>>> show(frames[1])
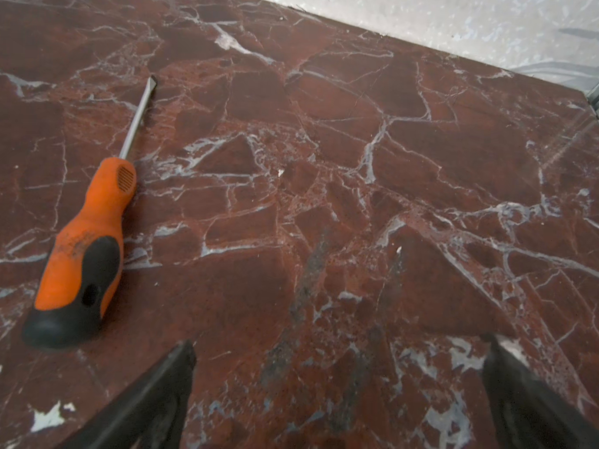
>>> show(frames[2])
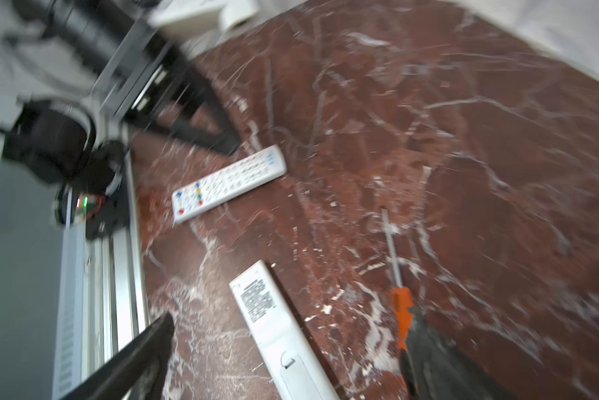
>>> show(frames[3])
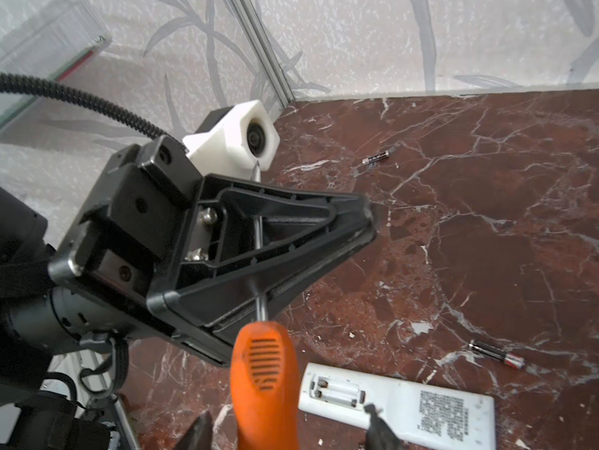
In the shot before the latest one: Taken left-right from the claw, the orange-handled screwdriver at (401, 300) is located 124mm to the right.
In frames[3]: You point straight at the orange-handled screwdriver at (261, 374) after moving 6mm to the left and 21mm up.
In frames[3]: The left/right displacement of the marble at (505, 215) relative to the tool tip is 263mm to the right.
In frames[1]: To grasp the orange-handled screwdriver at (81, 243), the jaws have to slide left.
